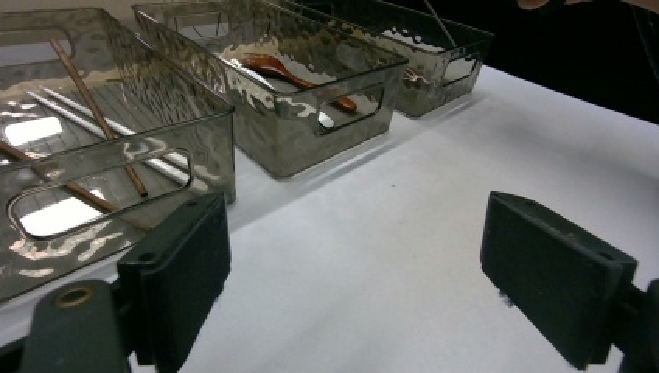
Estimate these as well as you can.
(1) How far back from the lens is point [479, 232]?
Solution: Approximately 25.9 cm.
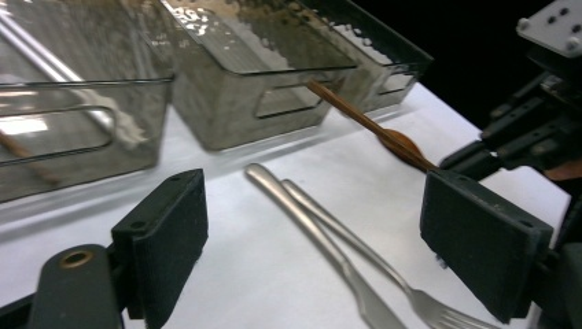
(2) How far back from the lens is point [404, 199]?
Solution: Approximately 30.2 cm.
